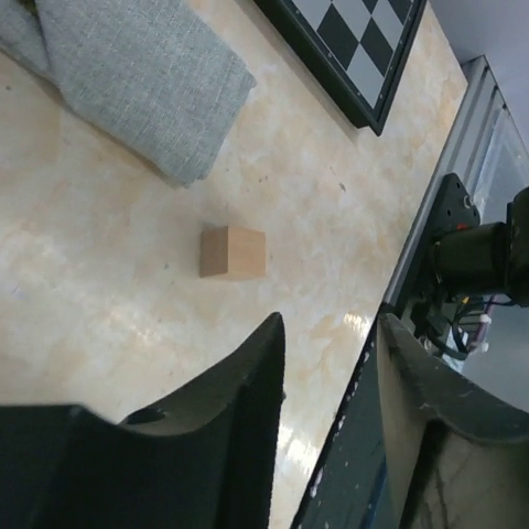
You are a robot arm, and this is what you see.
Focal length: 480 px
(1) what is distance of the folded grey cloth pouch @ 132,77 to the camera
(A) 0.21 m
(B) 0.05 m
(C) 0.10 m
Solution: A
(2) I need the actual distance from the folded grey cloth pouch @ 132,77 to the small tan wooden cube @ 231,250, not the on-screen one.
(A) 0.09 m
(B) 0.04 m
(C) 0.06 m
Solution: A
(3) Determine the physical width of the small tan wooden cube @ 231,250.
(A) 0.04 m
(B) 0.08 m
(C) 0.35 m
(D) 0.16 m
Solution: A
